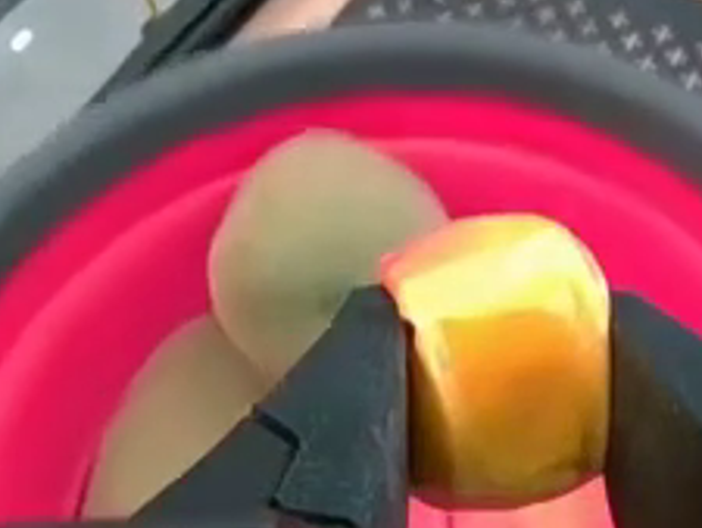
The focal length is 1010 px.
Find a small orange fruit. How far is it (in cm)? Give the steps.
Position in the image: (500, 360)
Edge pixels: (485, 218), (529, 505)
Span in pixels = √((529 − 485)² + (505 − 218)²) = 290 px
Physical span ≈ 2.8 cm
Depth = focal length × physical span / span in pixels = 1010 × 2.8 / 290 = 9.8 cm
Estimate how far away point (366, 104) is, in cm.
24.2
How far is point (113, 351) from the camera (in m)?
0.233
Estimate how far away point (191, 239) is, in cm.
24.1
